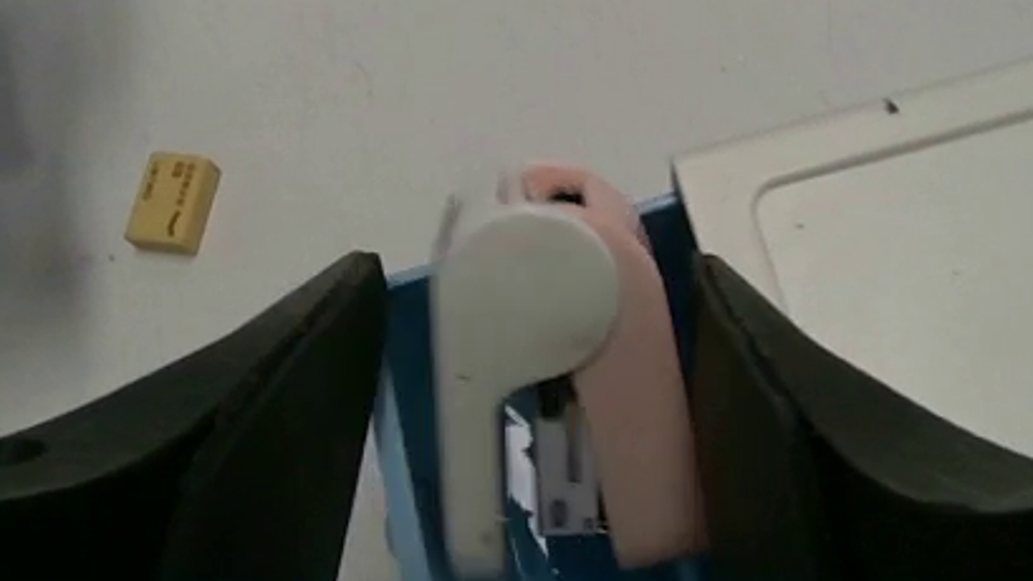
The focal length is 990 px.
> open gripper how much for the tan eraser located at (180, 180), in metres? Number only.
0.024
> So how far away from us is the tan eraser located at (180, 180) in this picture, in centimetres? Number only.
33.8
